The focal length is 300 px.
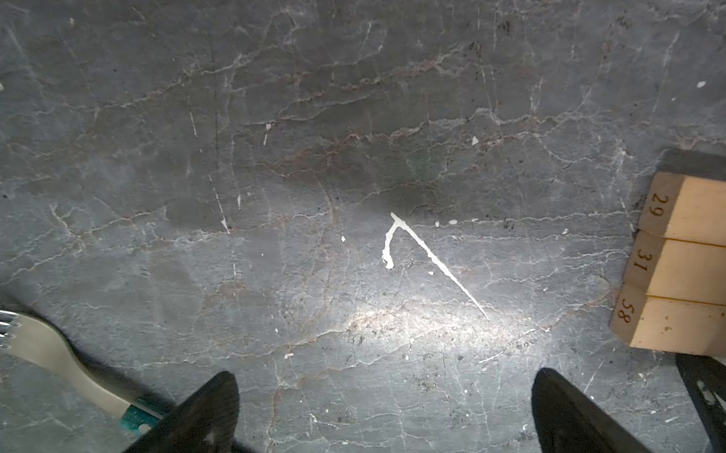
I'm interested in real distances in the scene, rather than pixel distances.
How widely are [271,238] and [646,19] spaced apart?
0.177 meters

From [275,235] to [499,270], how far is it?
0.347ft

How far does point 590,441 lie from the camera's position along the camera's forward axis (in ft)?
0.211

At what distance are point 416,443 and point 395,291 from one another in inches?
3.46

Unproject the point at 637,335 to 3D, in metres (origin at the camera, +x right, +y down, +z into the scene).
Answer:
(0.126, 0.047, 0.130)

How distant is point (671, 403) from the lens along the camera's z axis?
0.509 feet

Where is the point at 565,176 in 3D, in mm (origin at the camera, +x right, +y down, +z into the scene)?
(90, -21, 127)

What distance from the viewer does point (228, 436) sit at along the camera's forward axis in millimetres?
98

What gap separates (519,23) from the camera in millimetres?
113

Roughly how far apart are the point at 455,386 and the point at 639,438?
0.364ft

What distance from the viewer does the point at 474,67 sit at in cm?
11.9

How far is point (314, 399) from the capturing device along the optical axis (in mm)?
166

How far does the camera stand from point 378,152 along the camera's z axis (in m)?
0.130

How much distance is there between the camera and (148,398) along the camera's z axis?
6.74 inches

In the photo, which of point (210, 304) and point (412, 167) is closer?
point (412, 167)

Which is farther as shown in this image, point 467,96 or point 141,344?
point 141,344
